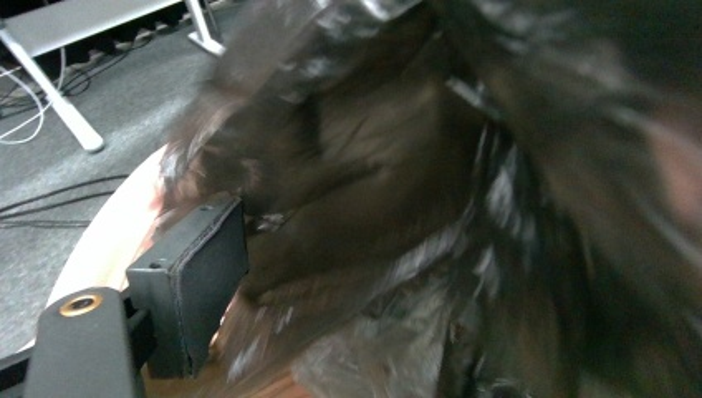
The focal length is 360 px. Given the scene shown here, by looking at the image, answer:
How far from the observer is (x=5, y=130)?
1.522 meters

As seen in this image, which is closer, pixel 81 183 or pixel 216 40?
pixel 81 183

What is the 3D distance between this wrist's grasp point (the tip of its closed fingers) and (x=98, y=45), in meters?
2.303

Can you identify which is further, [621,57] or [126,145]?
[126,145]

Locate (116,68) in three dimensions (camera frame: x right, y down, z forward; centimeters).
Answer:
(-119.5, -66.5, 181.8)

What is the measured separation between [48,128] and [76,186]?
42.4 centimetres

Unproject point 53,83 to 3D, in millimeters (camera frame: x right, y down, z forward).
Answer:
(-1287, -500, 1543)

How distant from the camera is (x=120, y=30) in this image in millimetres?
1872

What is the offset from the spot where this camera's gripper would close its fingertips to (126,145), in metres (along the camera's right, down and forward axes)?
(-0.934, -0.230, 1.357)

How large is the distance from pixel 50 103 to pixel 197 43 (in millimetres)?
747

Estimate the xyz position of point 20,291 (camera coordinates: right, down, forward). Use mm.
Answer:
(-1003, 278, 1084)

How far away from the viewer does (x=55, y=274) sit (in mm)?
1116

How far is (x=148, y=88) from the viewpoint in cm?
170.8

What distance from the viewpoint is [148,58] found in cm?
187.1

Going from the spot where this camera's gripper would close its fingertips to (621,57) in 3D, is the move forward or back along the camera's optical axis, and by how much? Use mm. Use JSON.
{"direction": "back", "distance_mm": 55}

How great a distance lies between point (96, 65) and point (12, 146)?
0.600 m

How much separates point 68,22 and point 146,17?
0.543m

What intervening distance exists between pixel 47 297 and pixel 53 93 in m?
0.930

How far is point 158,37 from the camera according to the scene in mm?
2005

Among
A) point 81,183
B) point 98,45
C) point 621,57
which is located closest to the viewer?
point 621,57

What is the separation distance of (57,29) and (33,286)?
3.409 feet

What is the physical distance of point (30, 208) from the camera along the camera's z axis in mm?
1273

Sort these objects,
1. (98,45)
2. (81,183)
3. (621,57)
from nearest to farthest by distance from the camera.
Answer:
(621,57) → (81,183) → (98,45)

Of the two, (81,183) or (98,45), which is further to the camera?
(98,45)

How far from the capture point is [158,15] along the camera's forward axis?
6.476 feet

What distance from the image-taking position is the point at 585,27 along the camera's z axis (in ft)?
0.192
